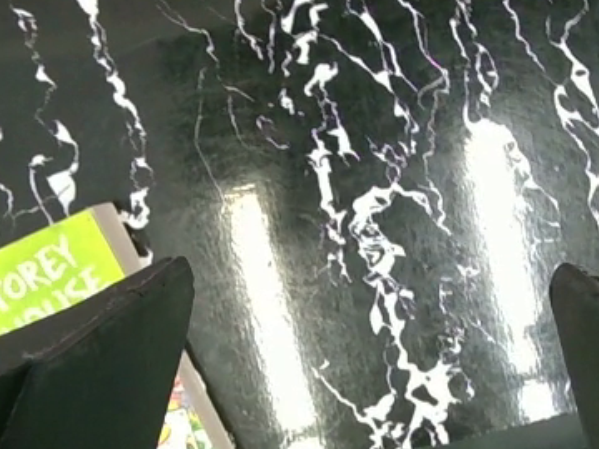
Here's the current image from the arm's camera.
- For this image, determine the depth of point (x=598, y=418).
- Approx. 115 mm.
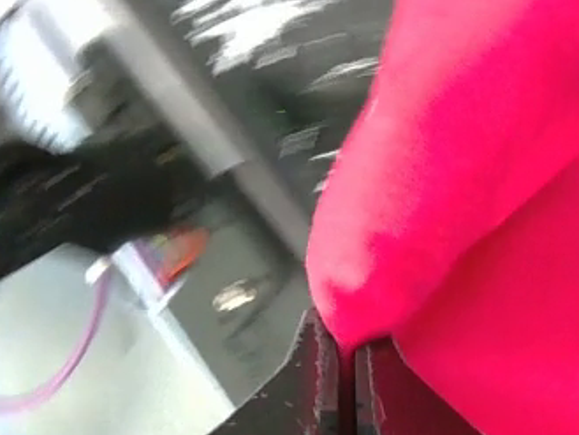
- For this image, determine the depth of point (x=317, y=420).
- Approx. 87 mm.
